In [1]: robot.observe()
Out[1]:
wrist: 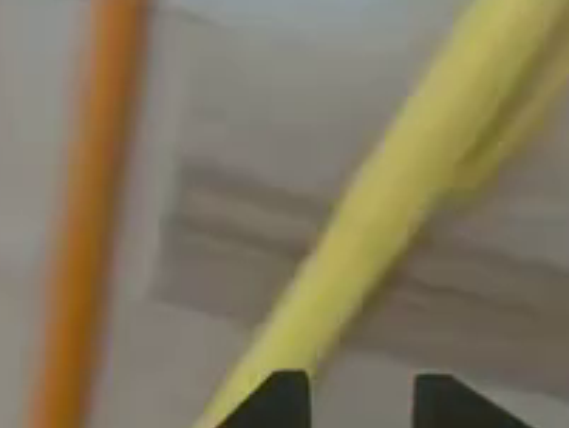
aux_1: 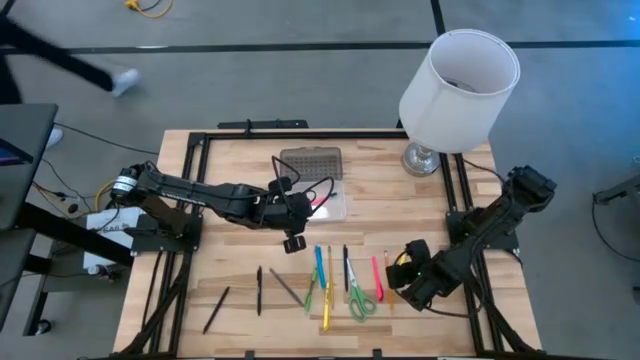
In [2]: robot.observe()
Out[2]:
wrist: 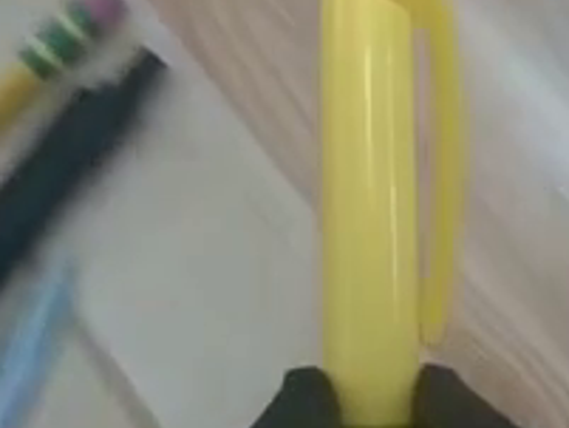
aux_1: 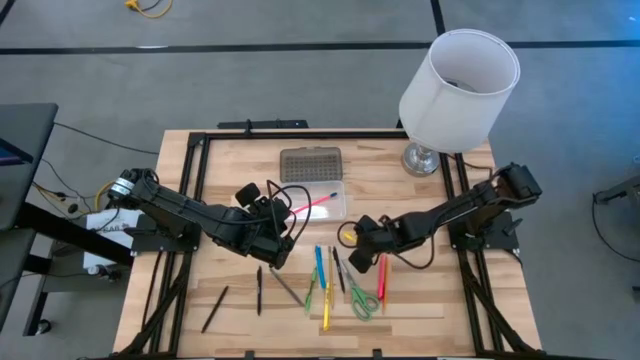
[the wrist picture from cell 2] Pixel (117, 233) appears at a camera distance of seven inches.
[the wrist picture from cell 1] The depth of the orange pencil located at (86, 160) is six inches.
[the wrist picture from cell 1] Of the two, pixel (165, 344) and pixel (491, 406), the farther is pixel (165, 344).
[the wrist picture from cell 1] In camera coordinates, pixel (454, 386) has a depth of four inches.
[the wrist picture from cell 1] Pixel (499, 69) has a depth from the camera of five inches.
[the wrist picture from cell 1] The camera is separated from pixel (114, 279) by six inches.
